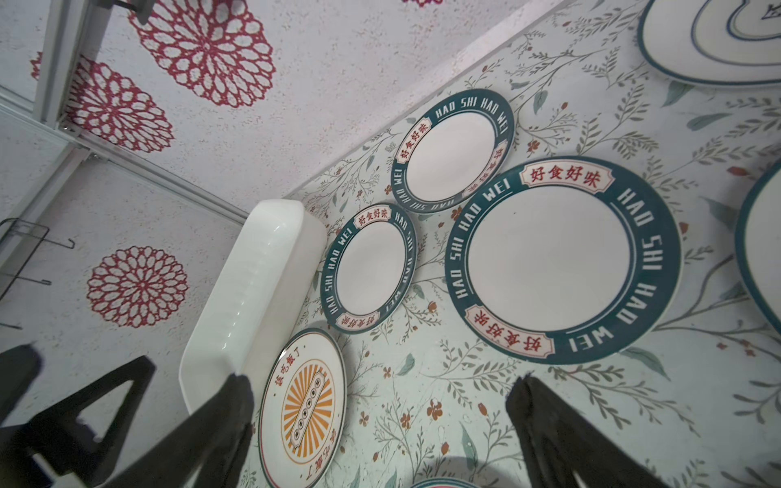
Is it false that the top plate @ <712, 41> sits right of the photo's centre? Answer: no
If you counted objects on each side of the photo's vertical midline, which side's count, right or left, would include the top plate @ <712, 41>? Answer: right
